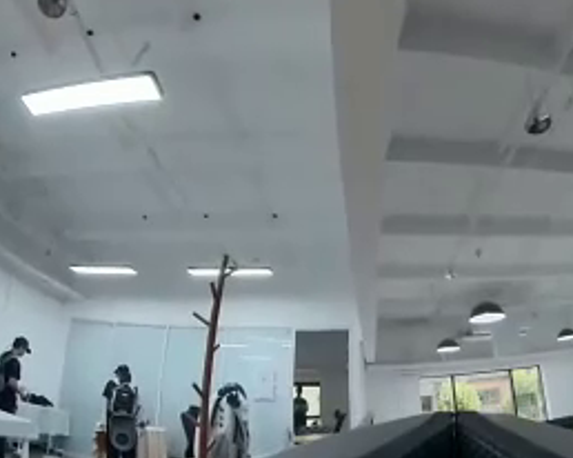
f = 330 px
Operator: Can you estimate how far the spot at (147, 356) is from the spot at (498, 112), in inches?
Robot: 251.5 in
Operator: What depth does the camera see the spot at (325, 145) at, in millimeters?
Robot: 3831 mm
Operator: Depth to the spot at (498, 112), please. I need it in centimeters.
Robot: 290.6 cm
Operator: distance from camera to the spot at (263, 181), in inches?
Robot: 180.2 in
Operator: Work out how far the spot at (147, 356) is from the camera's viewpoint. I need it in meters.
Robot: 5.950 m
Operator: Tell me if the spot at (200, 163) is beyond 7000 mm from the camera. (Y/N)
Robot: N
